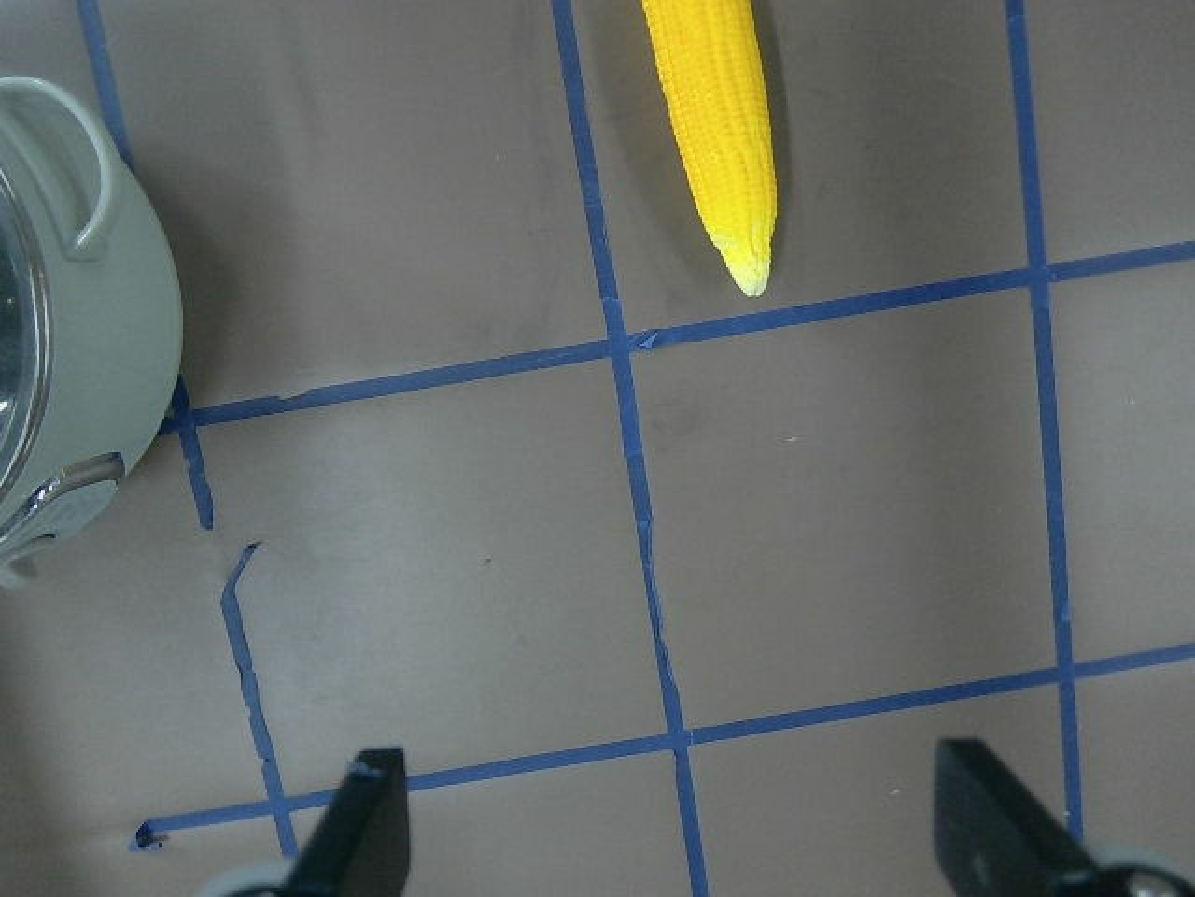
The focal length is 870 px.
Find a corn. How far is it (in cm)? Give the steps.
Location: (702, 38)
Opposite edges: (681, 152), (769, 134)
Span in the image = √((769 − 681)² + (152 − 134)²) = 90 px
Actual span ≈ 4.3 cm
Depth = focal length × actual span / span in the image = 870 × 4.3 / 90 = 41.6 cm
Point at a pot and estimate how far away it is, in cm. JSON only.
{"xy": [88, 284], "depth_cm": 36.3}
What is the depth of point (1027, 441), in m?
0.50
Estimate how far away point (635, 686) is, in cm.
51.5
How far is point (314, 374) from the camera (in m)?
0.48
